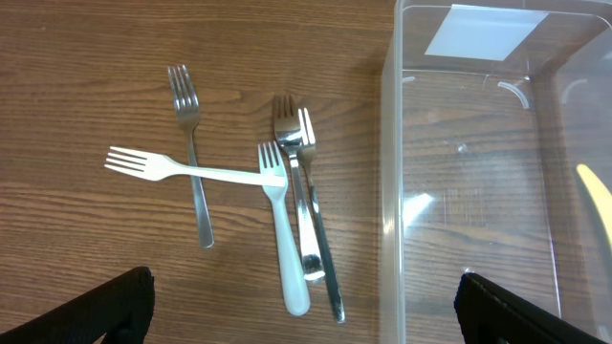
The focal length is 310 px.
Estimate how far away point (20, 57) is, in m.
0.340
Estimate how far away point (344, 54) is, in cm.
34.1
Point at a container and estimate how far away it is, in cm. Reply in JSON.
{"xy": [495, 92], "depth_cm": 32.9}
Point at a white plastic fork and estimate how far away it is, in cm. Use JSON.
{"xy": [151, 166], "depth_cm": 30.5}
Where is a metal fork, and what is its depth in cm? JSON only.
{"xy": [288, 130], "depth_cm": 30.8}
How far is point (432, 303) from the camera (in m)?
0.279
